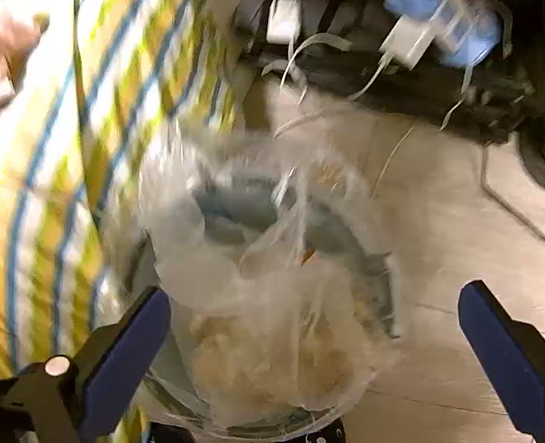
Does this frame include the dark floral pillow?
no

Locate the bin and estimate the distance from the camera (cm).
(384, 272), 28.9 cm

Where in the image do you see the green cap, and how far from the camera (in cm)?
I'd need a view that shows the green cap, and this one doesn't.

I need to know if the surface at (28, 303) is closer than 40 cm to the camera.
yes

